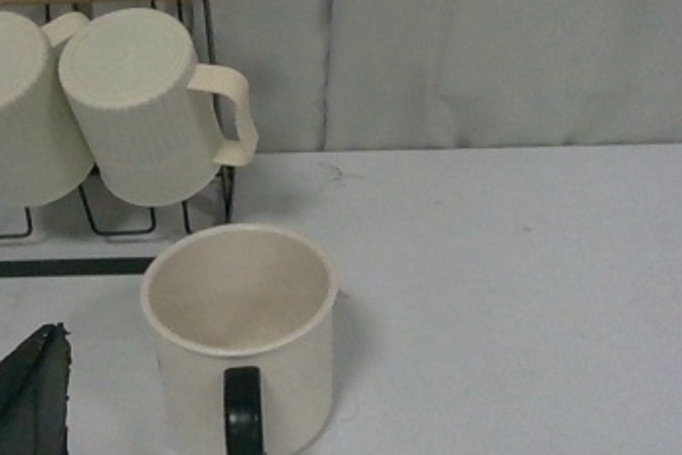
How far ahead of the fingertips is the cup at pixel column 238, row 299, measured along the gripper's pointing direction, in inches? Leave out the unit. 10.4
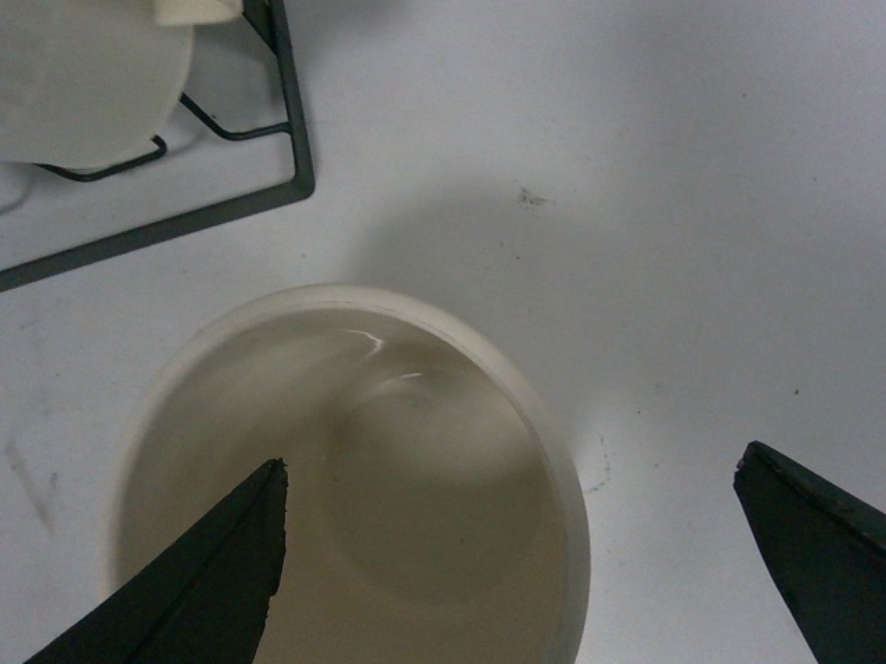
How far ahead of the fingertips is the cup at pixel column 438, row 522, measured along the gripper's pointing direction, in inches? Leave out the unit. 1.9
